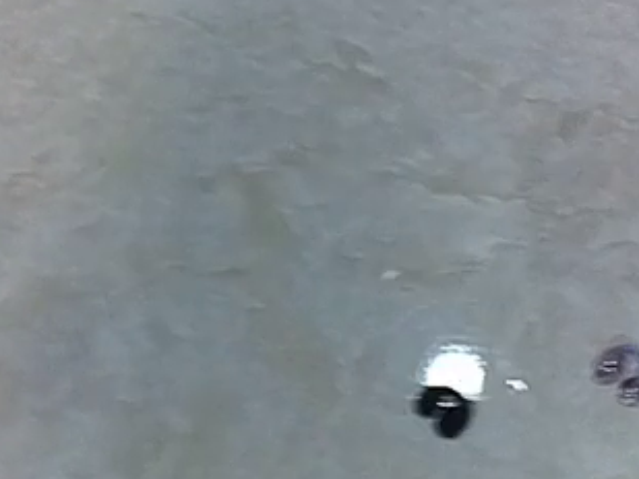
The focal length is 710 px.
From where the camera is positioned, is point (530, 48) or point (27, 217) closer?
point (530, 48)

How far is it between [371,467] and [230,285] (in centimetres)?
12.3

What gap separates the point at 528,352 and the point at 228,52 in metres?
0.254

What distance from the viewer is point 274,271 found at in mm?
375

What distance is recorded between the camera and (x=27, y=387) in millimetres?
394

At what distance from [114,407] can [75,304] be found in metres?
0.069

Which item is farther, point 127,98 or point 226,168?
point 127,98

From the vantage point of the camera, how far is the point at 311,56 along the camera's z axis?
0.411 meters

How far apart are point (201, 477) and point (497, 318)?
17.1 centimetres

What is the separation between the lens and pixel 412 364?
34.1 cm

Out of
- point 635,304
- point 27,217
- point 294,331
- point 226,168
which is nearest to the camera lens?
point 635,304

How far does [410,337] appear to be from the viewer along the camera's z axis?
0.345 metres

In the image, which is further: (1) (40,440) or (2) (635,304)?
(1) (40,440)

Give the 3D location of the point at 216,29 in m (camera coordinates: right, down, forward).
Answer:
(-0.066, -0.135, 0.438)

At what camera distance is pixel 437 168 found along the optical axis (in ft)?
1.209

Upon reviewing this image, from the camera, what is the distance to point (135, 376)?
1.239ft

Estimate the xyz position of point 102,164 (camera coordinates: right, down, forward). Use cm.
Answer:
(-13.7, -4.7, 42.9)

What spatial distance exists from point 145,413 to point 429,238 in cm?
17.8

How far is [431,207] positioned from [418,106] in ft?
0.198

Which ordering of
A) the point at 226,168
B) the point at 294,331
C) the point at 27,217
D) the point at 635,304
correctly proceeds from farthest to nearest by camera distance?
1. the point at 27,217
2. the point at 226,168
3. the point at 294,331
4. the point at 635,304

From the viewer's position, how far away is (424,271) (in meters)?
0.353

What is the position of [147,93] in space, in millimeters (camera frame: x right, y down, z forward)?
(-110, -93, 437)

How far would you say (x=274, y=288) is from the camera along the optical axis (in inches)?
14.65
